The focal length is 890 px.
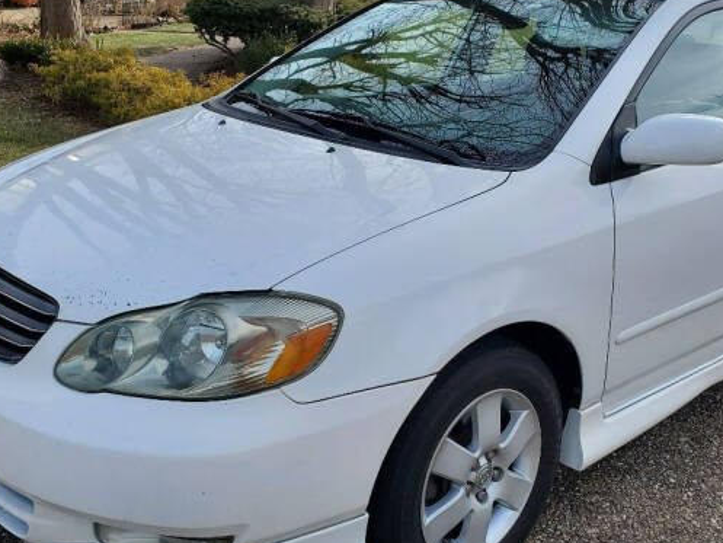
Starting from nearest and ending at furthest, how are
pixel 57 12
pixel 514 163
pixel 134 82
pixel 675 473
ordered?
pixel 514 163 < pixel 675 473 < pixel 134 82 < pixel 57 12

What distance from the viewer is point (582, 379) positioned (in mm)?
2651

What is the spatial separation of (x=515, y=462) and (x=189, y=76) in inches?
423

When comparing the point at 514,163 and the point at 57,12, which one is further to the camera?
the point at 57,12

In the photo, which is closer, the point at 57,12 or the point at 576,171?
the point at 576,171

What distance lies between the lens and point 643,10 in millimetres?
2982

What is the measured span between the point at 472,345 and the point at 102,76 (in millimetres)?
7289

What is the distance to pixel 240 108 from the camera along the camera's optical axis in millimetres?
3358

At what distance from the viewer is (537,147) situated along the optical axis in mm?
2607

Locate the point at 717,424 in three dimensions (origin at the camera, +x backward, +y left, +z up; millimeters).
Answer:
(-3509, -1412, -605)

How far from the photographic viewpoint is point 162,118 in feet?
11.4

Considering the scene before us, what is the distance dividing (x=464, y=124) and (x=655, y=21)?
2.53 ft

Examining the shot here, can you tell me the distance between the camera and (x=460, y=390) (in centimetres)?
227

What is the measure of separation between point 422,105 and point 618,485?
147cm

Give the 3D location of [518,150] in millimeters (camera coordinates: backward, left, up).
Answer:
(-2612, -465, 358)

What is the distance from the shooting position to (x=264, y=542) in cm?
207

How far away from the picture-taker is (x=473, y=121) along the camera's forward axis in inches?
110

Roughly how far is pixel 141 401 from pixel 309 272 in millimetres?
470

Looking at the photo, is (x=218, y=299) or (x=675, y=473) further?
(x=675, y=473)

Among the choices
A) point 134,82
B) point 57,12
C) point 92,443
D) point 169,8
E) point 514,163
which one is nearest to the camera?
point 92,443

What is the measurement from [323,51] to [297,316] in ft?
6.02

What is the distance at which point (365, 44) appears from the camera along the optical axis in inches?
137

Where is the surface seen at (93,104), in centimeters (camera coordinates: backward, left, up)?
(-894, 266, 167)
